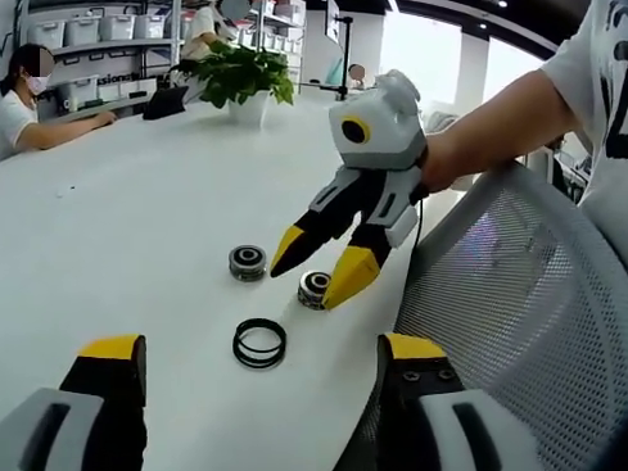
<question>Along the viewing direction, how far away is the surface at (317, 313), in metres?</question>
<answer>0.263 m</answer>
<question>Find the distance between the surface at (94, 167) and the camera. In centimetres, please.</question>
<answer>46.9 cm</answer>
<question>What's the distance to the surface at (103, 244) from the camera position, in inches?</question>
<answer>11.1 in</answer>
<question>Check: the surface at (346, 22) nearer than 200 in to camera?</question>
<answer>yes</answer>
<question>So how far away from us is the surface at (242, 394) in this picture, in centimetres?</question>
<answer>18.2 cm</answer>
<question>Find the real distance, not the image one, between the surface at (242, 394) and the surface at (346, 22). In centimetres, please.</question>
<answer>227.2 cm</answer>
